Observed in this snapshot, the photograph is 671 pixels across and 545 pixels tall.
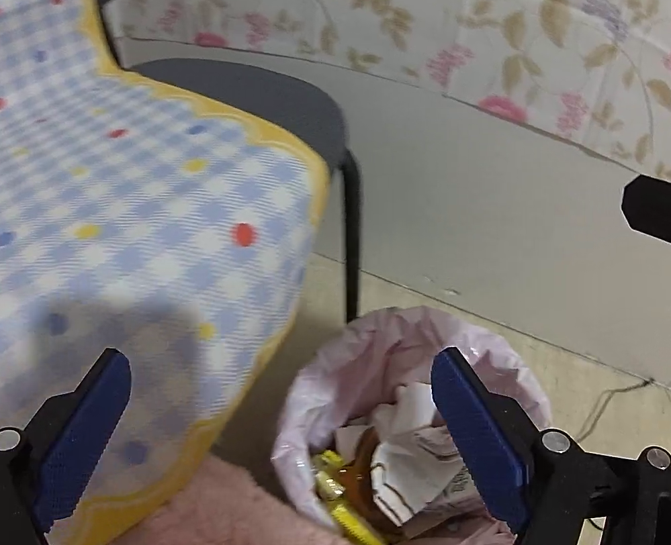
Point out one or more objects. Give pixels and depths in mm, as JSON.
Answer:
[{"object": "blue checked cloth", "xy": [7, 189], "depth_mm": 236}, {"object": "pink bag", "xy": [322, 390], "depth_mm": 390}]

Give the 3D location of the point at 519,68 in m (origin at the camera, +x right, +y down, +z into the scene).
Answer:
(0.256, -0.264, 0.468)

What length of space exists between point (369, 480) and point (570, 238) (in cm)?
48.5

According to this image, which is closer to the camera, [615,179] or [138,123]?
[138,123]

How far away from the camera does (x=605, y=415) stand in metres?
0.666

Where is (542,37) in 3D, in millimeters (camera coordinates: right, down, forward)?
(281, -293, 425)

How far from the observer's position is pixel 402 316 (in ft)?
1.386

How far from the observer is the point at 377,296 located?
0.813 meters

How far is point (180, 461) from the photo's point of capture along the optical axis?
215 mm

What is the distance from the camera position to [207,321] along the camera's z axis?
22.6 centimetres

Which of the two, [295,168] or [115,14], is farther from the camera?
[115,14]

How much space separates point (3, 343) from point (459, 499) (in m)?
0.404

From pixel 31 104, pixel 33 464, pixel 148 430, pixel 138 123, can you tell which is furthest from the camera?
pixel 31 104

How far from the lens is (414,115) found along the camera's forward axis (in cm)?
58.2

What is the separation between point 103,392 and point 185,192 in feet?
0.593

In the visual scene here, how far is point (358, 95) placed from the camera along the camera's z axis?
597 millimetres

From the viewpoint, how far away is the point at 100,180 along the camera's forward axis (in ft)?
0.818

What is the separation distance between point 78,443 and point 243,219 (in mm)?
190
